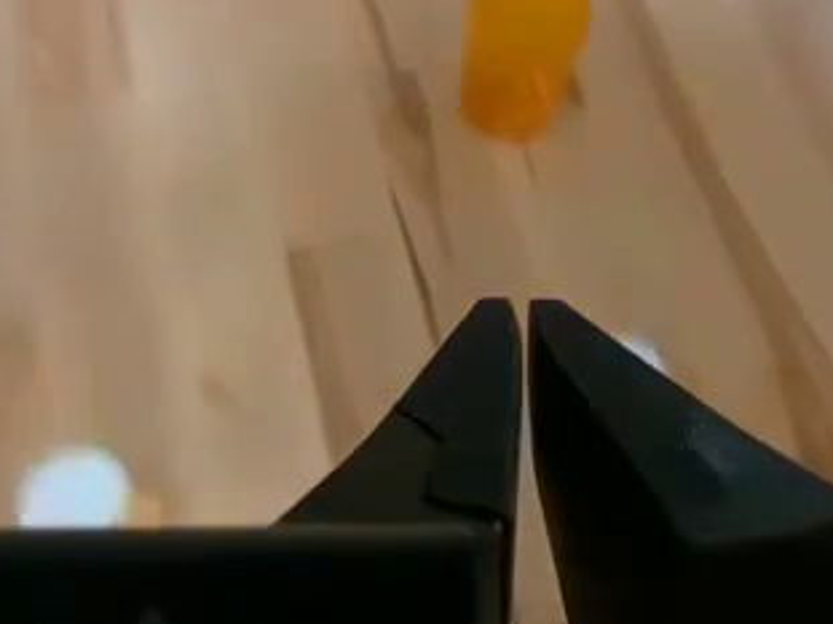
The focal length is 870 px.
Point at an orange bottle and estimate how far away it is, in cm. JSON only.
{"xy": [523, 41], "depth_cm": 30.7}
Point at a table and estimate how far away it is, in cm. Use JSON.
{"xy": [6, 124], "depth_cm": 33.4}
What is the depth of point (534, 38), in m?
0.307
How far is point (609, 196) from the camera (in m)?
0.342
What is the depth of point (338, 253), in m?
0.322
